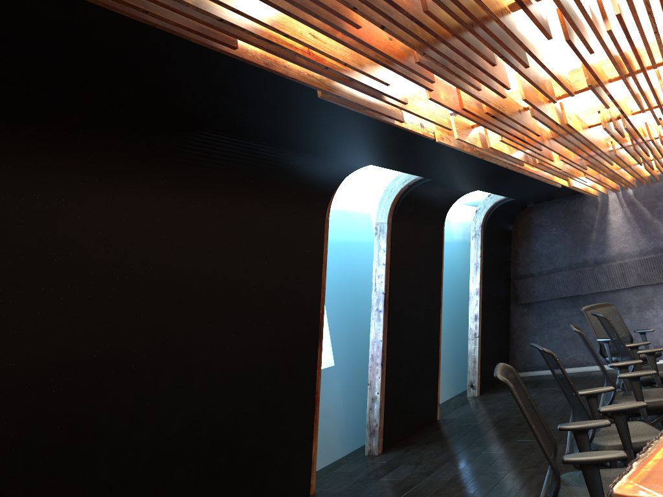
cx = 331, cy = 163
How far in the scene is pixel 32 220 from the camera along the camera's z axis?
11.2 feet

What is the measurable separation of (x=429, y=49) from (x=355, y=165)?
2.57 meters

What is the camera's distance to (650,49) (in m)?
3.53

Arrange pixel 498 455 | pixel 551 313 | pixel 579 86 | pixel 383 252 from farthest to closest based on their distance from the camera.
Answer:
1. pixel 551 313
2. pixel 383 252
3. pixel 498 455
4. pixel 579 86

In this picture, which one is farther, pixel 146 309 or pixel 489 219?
pixel 489 219

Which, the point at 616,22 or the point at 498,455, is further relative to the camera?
the point at 498,455

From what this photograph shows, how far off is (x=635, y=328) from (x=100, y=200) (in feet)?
30.5

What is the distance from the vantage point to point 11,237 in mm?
3302

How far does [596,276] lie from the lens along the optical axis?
1010cm

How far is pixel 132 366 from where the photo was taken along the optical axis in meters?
3.95

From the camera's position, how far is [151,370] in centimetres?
408

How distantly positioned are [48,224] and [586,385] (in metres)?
8.31

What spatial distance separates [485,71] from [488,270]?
23.5ft

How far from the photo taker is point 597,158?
22.5 ft

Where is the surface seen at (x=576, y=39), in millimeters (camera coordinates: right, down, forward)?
(1476, -745, 3420)

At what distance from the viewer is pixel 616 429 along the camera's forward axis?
398 centimetres

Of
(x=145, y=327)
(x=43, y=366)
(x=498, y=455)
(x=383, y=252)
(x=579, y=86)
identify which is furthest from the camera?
(x=383, y=252)

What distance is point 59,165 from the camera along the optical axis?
3.50 meters

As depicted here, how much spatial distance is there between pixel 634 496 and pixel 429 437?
5.41 m

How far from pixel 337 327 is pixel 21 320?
482cm

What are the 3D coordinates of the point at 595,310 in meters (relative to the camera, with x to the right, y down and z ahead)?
(3.63, 2.02, 7.78)

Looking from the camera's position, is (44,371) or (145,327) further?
(145,327)

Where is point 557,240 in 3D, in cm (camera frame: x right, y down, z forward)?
(420, 143, 1057)
